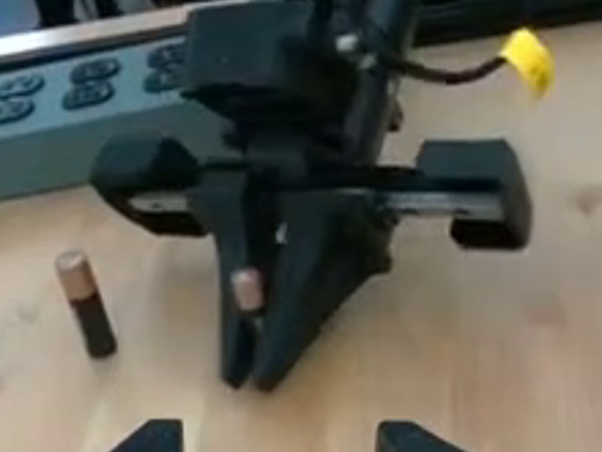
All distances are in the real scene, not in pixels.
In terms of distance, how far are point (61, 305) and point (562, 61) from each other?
34.6 centimetres

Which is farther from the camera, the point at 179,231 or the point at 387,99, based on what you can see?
the point at 179,231

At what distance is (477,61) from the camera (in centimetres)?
60.4

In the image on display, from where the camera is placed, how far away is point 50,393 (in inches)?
14.75

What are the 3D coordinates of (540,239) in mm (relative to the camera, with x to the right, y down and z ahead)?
(107, 7, 416)

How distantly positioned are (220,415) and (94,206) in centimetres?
21.1

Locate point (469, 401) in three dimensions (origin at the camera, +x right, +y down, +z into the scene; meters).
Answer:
(0.062, 0.066, 0.333)

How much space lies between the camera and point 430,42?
2.091 ft

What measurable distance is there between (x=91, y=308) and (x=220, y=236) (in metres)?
0.064

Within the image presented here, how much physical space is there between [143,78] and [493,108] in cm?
21.5

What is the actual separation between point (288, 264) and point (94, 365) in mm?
105

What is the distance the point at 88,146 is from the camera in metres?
0.529

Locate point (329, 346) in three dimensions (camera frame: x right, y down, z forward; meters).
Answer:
(0.011, 0.051, 0.372)

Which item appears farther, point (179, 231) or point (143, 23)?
point (143, 23)

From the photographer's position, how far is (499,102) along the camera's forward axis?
21.42 inches

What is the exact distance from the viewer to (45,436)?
13.78 inches

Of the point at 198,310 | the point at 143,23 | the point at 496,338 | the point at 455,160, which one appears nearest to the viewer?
the point at 455,160

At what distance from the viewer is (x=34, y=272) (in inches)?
18.33

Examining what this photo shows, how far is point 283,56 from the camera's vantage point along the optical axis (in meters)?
0.324

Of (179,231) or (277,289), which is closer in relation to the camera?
(277,289)

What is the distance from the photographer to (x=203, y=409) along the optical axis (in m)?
0.350

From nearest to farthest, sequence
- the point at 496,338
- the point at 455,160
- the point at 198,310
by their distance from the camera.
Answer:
the point at 455,160, the point at 496,338, the point at 198,310
